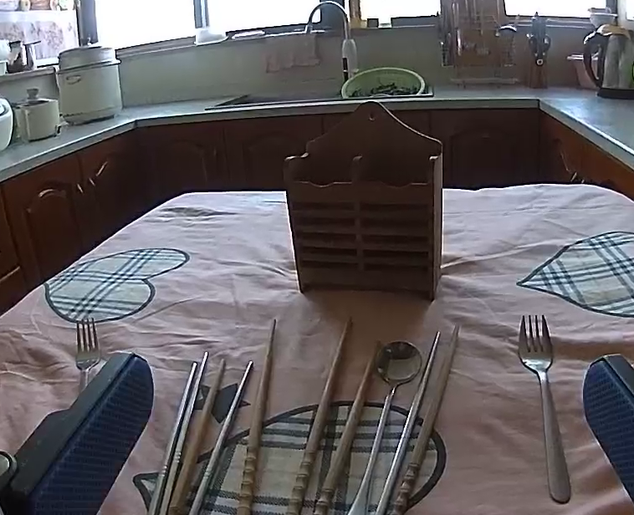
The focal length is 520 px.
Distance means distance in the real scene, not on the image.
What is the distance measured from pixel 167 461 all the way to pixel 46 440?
0.265 metres

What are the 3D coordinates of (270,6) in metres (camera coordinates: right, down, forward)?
(-0.240, -1.180, 2.227)

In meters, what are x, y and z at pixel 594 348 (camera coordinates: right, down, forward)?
(0.222, 0.078, 0.370)

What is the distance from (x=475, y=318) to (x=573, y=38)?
1815 millimetres

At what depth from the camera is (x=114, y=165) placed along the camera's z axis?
65.72 inches

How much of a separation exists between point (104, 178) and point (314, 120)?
0.732m

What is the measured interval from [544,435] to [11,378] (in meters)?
0.441

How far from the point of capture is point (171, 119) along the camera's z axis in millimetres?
1734

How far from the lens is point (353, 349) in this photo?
16.88 inches

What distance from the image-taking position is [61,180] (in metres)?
1.406

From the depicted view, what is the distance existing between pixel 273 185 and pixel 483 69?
928 millimetres

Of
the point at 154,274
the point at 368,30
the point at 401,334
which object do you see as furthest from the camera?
the point at 368,30

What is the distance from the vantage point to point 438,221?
1.626 ft

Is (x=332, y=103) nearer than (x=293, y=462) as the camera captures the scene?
No

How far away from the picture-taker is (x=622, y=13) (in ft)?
5.939

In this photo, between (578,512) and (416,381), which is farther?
(416,381)

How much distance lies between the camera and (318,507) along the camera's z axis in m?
0.275

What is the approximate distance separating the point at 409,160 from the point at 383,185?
5.7 cm

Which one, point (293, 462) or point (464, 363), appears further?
point (464, 363)

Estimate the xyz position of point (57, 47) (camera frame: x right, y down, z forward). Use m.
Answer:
(-1.327, -1.006, 2.183)

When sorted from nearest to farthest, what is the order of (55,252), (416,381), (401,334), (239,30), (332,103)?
(416,381) → (401,334) → (55,252) → (332,103) → (239,30)

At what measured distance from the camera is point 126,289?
55.8 centimetres

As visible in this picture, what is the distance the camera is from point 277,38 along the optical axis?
2.084 metres
